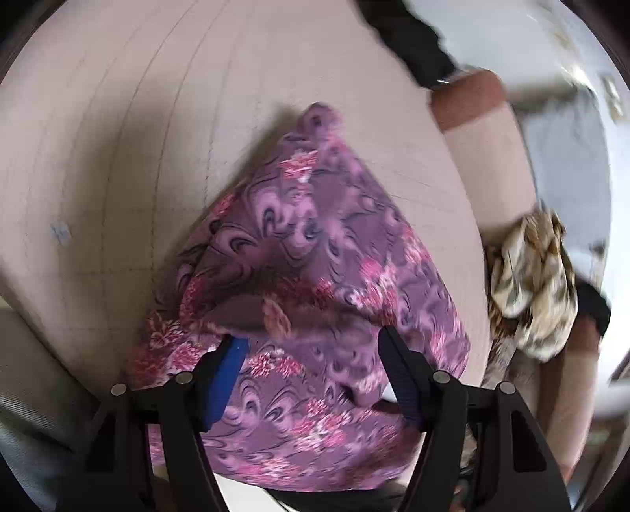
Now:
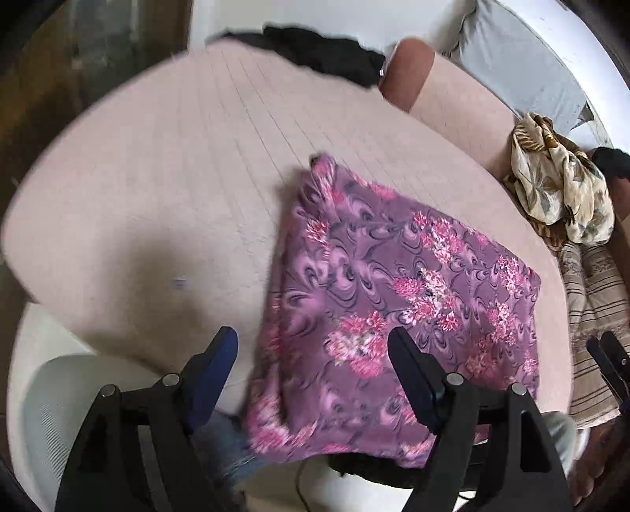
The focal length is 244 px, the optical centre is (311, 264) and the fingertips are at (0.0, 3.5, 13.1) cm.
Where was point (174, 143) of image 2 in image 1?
[201, 23]
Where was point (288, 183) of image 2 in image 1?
[294, 109]
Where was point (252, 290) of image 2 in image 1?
[183, 221]
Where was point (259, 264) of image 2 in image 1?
[206, 190]
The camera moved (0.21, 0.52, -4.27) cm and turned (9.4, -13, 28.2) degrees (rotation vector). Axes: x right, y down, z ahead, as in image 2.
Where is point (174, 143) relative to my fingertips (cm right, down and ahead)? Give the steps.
In image 1: (201, 23)
Lens distortion: too large to triangulate
Depth by eye ~ 22.1 cm
Right of the camera ~ -15.7 cm
Down from the camera ~ -13.8 cm
Offset = (right, down, depth) - fingertips = (-15.7, -13.8, 22.1) - (0.0, 3.5, 13.1) = (-15.7, -17.3, 9.0) cm
Between the fingers? no
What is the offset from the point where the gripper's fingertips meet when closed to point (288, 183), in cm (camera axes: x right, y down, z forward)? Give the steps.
In image 1: (294, 109)
Lens distortion: noticeable, but triangulation still works here
Corrected for the turn = (294, 109) rotated by (-9.4, 13, -28.2) degrees = (291, 172)
Parallax in y = 172 - 183 = -11 px
Pixels from centre = 172 - 264 = -92 px
Depth = (focal length * move down - pixels from centre * move ahead) / parallax = (244 * 0.52 - (-92) * (-4.27)) / (-11) = (126.88 - 392.84) / (-11) = -265.96 / (-11) = 24.2 cm
Right of the camera ~ -2.5 cm
Down from the camera ~ -8.4 cm
Offset = (right, down, depth) - fingertips = (-2.5, -8.4, 24.2) - (0.0, 3.5, 13.1) = (-2.5, -11.9, 11.1) cm
Between the fingers? no
